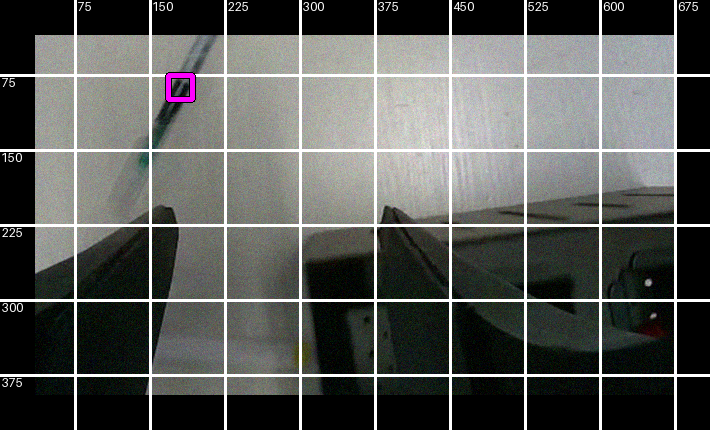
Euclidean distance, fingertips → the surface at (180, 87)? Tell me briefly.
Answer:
Roughly 7.3in.
